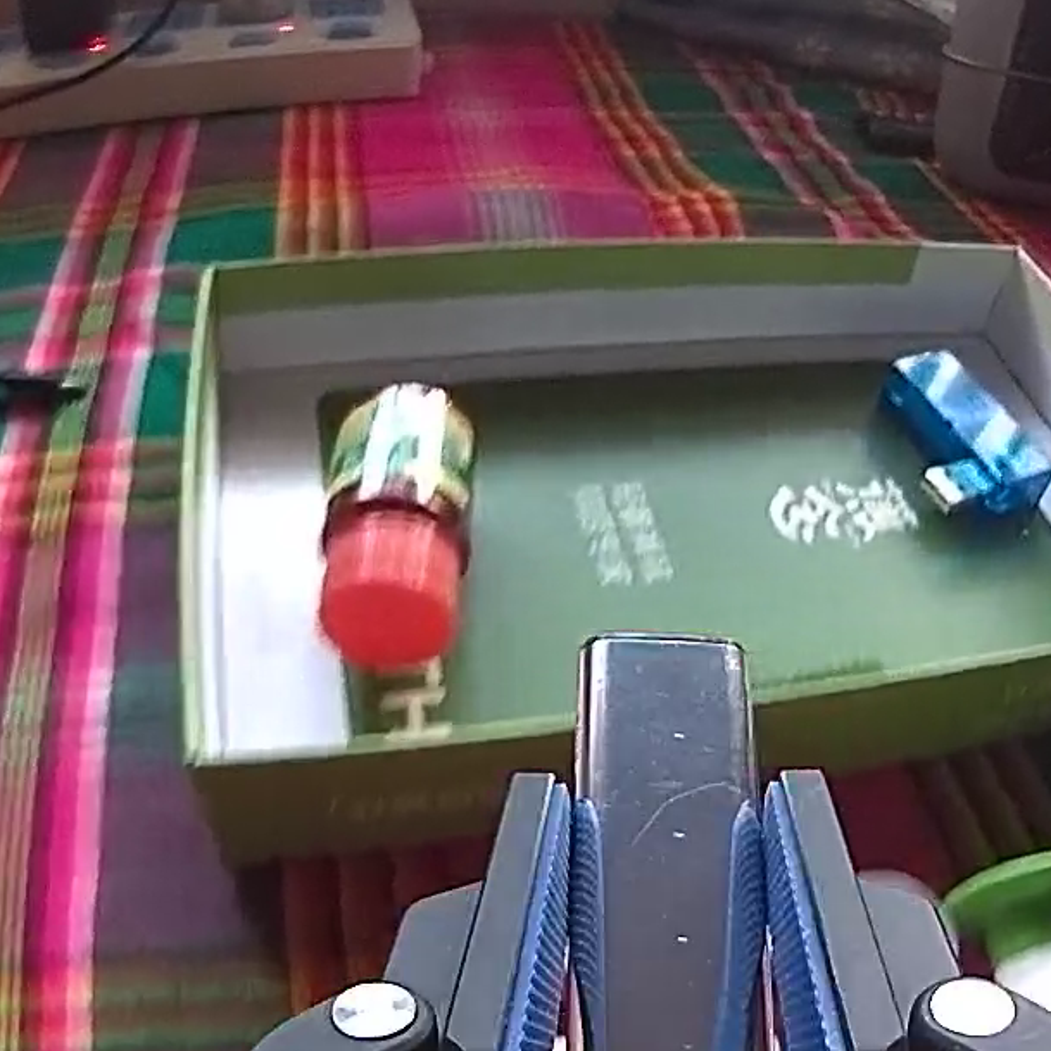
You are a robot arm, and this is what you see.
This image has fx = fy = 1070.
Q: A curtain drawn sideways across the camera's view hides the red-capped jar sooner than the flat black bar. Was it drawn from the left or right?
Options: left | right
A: left
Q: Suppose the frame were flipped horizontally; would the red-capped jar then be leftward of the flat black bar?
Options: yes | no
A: no
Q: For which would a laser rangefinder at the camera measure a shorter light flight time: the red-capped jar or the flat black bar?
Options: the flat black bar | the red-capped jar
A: the flat black bar
